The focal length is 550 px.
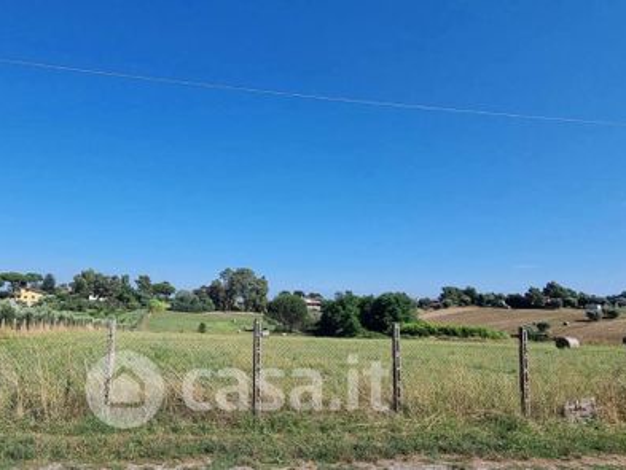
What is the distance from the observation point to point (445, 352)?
1199 inches

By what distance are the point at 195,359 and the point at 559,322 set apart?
5934cm

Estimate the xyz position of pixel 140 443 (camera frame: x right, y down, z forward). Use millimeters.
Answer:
(-1909, 2316, 5914)

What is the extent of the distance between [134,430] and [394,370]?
3.69 meters

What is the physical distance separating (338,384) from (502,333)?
60.9 meters

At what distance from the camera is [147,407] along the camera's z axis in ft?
23.9

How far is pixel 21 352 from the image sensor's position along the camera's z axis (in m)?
14.5

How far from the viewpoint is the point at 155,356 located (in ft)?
53.7

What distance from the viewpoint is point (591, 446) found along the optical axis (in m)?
6.88

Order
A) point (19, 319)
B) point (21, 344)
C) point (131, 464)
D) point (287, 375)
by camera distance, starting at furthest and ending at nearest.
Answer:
point (19, 319), point (21, 344), point (287, 375), point (131, 464)

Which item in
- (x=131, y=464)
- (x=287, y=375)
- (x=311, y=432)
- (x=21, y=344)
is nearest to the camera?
(x=131, y=464)

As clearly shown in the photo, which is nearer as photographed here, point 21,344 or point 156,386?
point 156,386

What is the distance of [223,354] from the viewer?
1860 cm

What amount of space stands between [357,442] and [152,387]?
3.05m

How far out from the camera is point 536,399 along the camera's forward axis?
8.66 m

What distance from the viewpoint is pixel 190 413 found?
7.23 m

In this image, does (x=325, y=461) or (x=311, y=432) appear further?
(x=311, y=432)

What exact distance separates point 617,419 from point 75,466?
284 inches

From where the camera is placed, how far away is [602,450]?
22.5 ft

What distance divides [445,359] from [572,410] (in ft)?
51.1

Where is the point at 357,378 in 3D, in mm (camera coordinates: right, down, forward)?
(693, 2351, 9221)

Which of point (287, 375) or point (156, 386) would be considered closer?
point (156, 386)

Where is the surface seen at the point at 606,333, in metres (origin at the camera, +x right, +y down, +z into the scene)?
(26.59, 9.13, 55.08)
